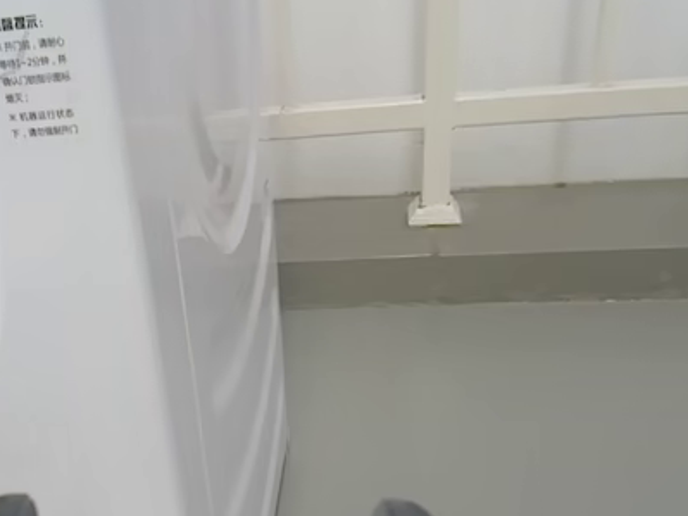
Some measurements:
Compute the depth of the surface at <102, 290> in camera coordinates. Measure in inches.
14.0

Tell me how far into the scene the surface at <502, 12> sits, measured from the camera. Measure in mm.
1194

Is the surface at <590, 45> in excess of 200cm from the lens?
Nope.

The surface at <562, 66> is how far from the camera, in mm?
1220

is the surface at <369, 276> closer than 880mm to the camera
Nope.

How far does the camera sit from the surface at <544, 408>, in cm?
94.1

